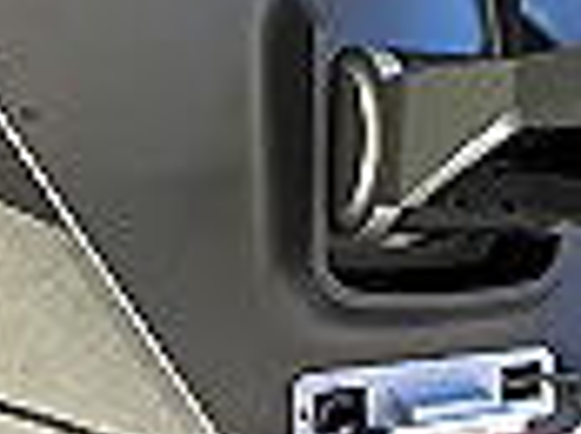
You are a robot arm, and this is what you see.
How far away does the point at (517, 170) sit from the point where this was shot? About 304 mm
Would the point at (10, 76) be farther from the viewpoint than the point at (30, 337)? No
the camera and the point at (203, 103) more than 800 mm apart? No
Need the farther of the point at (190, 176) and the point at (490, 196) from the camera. The point at (190, 176)
